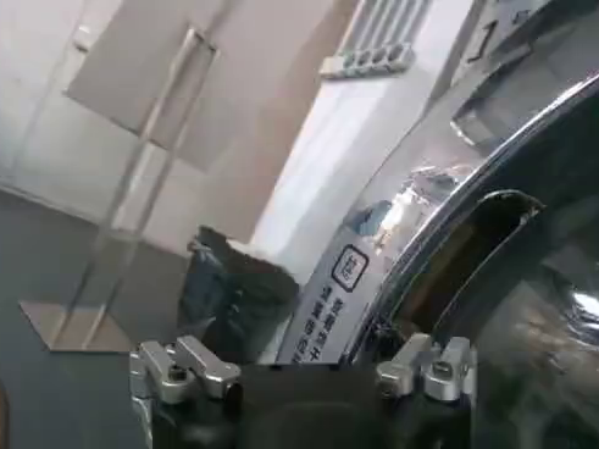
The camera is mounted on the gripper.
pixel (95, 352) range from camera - 1.19 m
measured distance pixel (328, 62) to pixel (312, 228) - 0.83 m
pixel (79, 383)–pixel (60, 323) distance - 0.32 m
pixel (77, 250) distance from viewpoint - 2.02 m
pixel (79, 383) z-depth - 1.01 m
